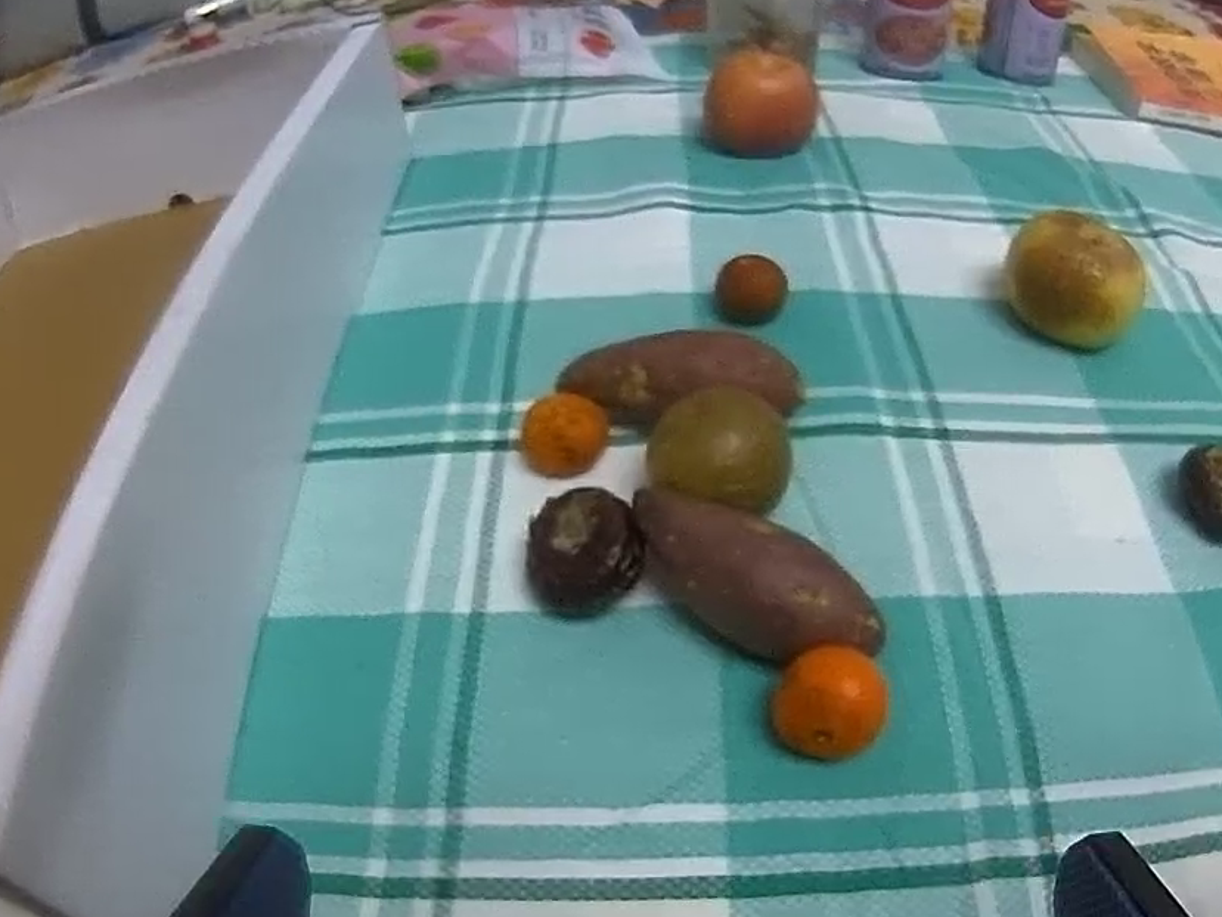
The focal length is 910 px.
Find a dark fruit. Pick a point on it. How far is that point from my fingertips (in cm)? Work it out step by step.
Where the fingertips would meet: at (674, 814), depth ≈ 13.1 cm
Dark fruit: at (585, 550), depth ≈ 28.6 cm
Forward = object depth - fingertip depth = 28.6 - 13.1 = 15.5 cm
Right of the fingertips ≈ -2.8 cm
Down from the fingertips ≈ -4.3 cm
Straight-line distance = √(forward² + right² + down²) = √(15.5² + (-2.8)² + (-4.3)²) = 16.3 cm
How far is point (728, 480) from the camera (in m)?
0.288
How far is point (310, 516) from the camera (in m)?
0.328
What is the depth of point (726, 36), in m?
0.574
